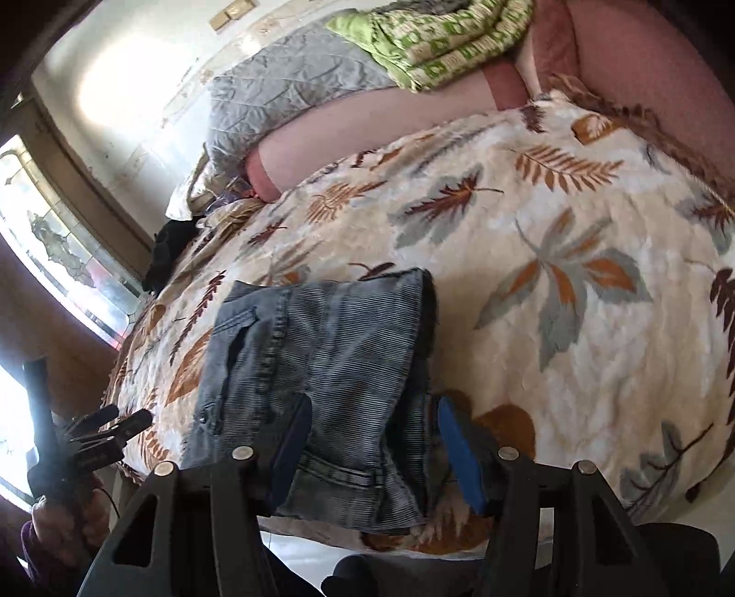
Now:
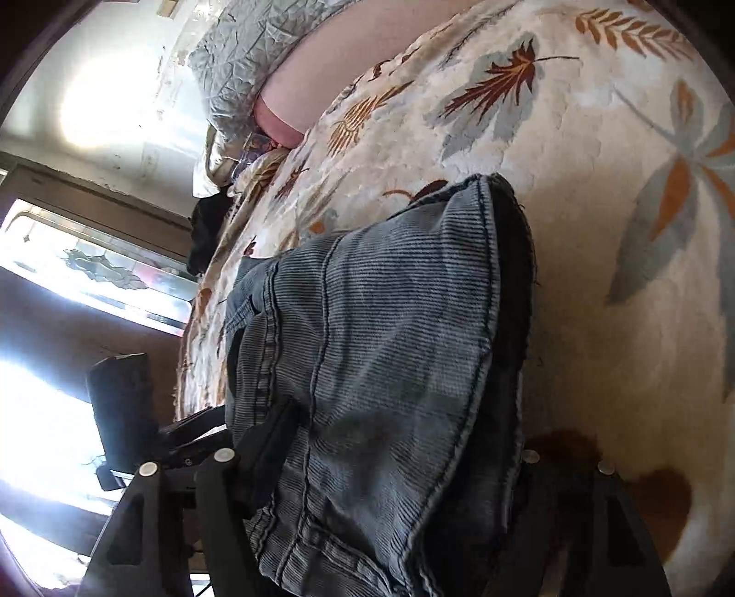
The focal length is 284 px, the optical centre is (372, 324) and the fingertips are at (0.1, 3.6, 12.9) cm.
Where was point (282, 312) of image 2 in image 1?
[290, 319]
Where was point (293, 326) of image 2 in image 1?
[296, 329]
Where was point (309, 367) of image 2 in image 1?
[307, 351]
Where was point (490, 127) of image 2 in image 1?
[429, 234]
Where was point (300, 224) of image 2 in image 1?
[274, 270]
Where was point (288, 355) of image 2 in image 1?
[291, 344]
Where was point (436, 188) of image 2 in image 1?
[386, 267]
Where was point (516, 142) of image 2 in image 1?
[442, 247]
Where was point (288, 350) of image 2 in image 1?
[290, 342]
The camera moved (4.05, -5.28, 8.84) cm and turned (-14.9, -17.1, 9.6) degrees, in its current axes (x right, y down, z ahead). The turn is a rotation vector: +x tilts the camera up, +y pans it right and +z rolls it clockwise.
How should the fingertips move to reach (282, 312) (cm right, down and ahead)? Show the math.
Same point in image 1: (290, 319)
Lens distortion: small
Without the rotation = (290, 319) rotated by (14.9, 17.1, -9.6) degrees = (370, 251)
Disparity in x = 370 - 282 = 88 px
Pixels from centre = 370 - 372 = -2 px
Depth = (focal length × move right - pixels from centre × move ahead) / disparity = (284 × 4.05 - (-2) × 8.84) / 88 = (1150.2 - (-17.68)) / 88 = 1167.88 / 88 = 13.3 cm
Right of the camera ≈ -4.4 cm
Down from the camera ≈ -0.6 cm
From the fingertips = (right, down, depth) - fingertips = (-4.4, -0.6, 13.3) - (0.1, 3.6, 12.9) = (-4.5, -4.2, 0.4) cm
Would the fingertips close on that exact spot? no
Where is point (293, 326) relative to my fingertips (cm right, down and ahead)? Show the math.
Same point in image 1: (296, 329)
Lens distortion: small
Without the rotation = (296, 329) rotated by (14.9, 17.1, -9.6) degrees = (377, 260)
Disparity in x = 377 - 293 = 84 px
Pixels from centre = 377 - 372 = 5 px
Depth = (focal length × move right - pixels from centre × move ahead) / disparity = (284 × 4.05 - 5 × 8.84) / 84 = (1150.2 - 44.2) / 84 = 1106 / 84 = 13.2 cm
Right of the camera = (x - centre x) × depth / focal length = (293 - 372) × 13.2 / 284 = -3.7 cm
Down from the camera = (y - centre y) × depth / focal length = (326 - 324) × 13.2 / 284 = 0.1 cm
From the fingertips = (right, down, depth) - fingertips = (-3.7, 0.1, 13.2) - (0.1, 3.6, 12.9) = (-3.8, -3.5, 0.3) cm
Would the fingertips close on that exact spot? no
